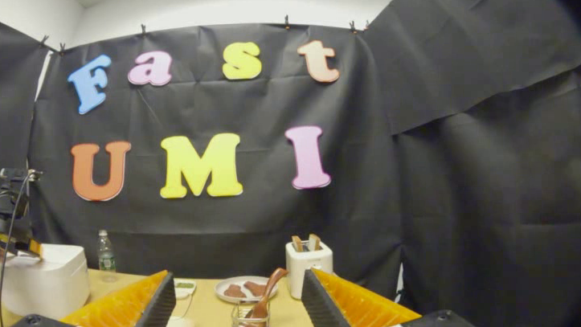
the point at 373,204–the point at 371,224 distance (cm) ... 10
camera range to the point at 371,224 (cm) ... 108
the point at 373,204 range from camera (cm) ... 109
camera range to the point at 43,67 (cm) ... 77
